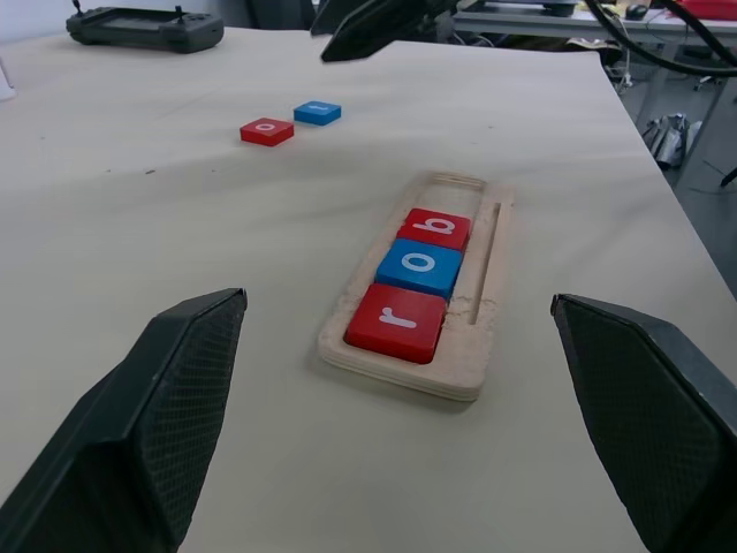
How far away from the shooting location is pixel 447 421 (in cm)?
14.6

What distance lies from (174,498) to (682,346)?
3.11 inches

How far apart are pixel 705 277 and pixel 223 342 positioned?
0.766ft

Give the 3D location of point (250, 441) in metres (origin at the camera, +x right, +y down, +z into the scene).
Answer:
(-0.034, 0.046, 0.129)

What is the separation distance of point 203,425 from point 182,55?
0.64 metres

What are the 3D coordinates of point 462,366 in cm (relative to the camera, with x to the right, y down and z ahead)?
(3.2, 2.9, 15.2)

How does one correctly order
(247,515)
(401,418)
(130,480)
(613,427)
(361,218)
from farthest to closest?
1. (361,218)
2. (401,418)
3. (247,515)
4. (613,427)
5. (130,480)

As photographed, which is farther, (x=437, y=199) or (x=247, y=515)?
(x=437, y=199)

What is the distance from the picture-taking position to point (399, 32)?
283mm

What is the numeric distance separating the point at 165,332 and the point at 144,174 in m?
0.25

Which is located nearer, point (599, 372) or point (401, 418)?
point (599, 372)

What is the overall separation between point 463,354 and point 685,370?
95mm

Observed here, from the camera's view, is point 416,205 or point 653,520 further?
point 416,205

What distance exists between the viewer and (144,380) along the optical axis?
62 mm

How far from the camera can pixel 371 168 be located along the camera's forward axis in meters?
0.30

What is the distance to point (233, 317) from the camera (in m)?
0.09

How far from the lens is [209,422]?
0.253 ft

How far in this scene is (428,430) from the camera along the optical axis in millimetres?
143

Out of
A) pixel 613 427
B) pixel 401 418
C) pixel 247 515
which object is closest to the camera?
pixel 613 427

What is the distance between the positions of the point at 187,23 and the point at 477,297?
0.58 metres

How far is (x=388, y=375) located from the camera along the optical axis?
0.15 meters

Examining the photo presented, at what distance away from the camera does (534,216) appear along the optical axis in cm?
25.6

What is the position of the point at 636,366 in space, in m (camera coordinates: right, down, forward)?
(0.043, 0.014, 0.072)
